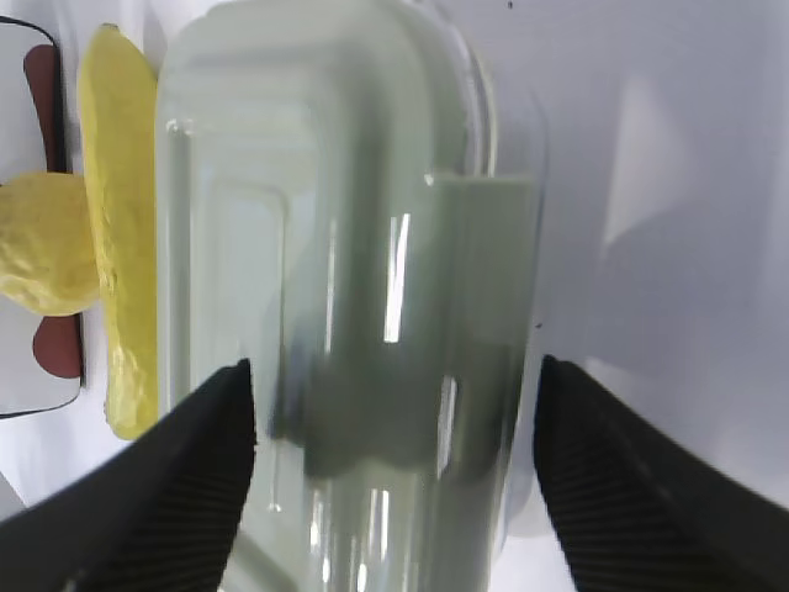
1. how far in front of the tool tip is the banana at pixel (117, 247), along the approach
Measure in mm. No need to be exact. Don't use digits.
one hundred thirty-six millimetres
2. Give the horizontal offset in the image from the fingertips to the lunch box at pixel (347, 247). Measure in mm. No need to be exact. Don't use digits.
left: eight millimetres
3. Please report the left/right offset of the banana at pixel (117, 247) from the gripper. Measure in mm. No need to be exact. Don't use digits.
left: one hundred ten millimetres
4. Estimate depth: the lunch box at pixel (347, 247). Measure in mm. No need to be exact. Don't use digits.
one hundred six millimetres
5. The lunch box at pixel (347, 247): how far above or below the gripper axis, as the wrist camera sees it in mm? No need to be exact. Don't use digits.
up: thirty-four millimetres
